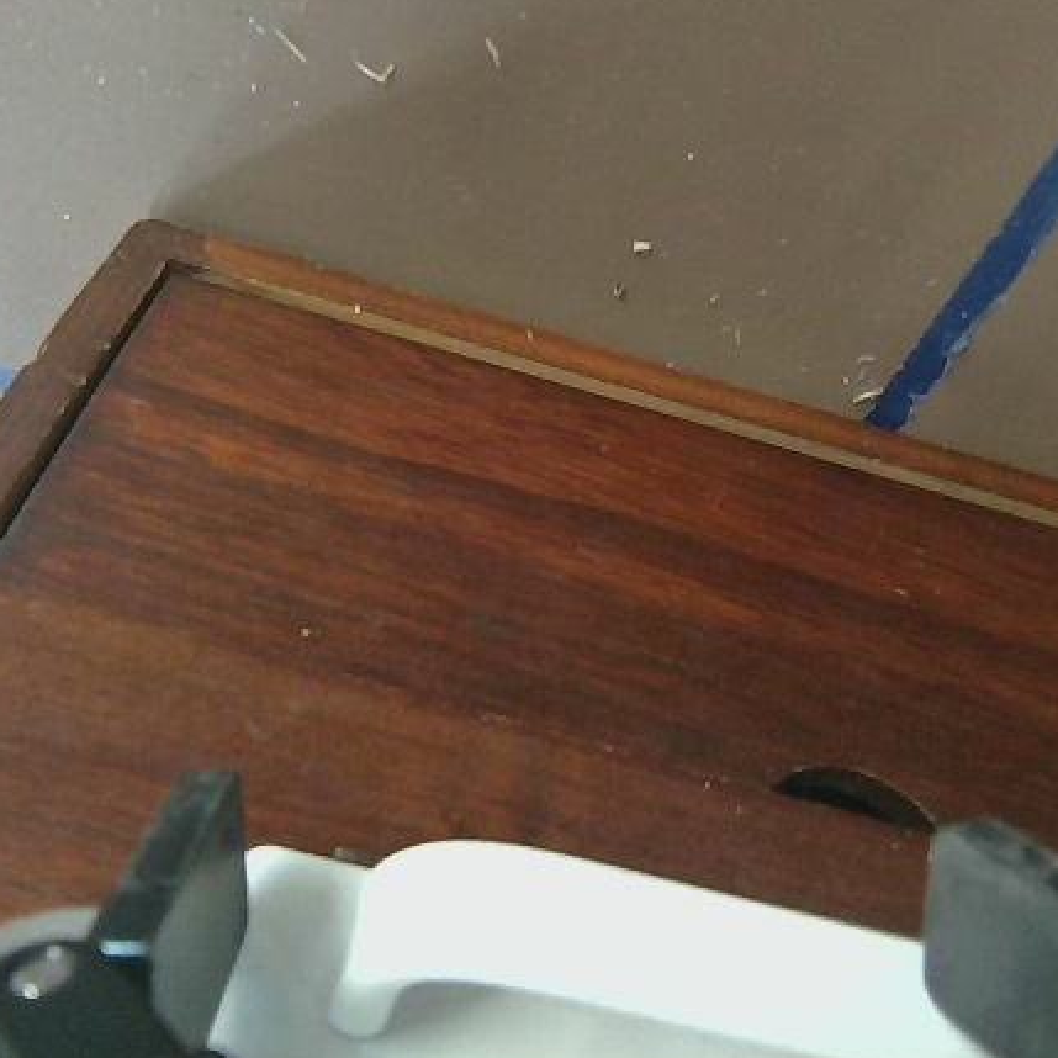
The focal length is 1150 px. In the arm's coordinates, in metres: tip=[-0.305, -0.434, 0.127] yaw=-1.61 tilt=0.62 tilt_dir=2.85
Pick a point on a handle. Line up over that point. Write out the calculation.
Handle: pixel (561, 943)
Spot straight below the gripper: (670, 241)
Gap right in the picture ≈ -0.002 m
Gap up in the picture ≈ -0.027 m
Picture right, in the arm's axes = (cos(yaw), sin(yaw)) = (cos(-1.61), sin(-1.61)) = (-0.039, -0.999)
Picture up, in the arm's axes = (-sin(yaw), cos(yaw)) = (0.999, -0.039)
Move = gap right * picture right + gap up * picture up = -0.002 * (-0.039, -0.999) + (-0.027) * (0.999, -0.039) = (-0.027, 0.003) m
New position = tip + move = (-0.305, -0.434) + (-0.027, 0.003) = (-0.332, -0.431) m
Length of the move = sqrt((-0.027)^2 + 0.003^2) = 0.027 m
Lined up before moving (within 0.02 m)? 0.027 >= 0.02, so no
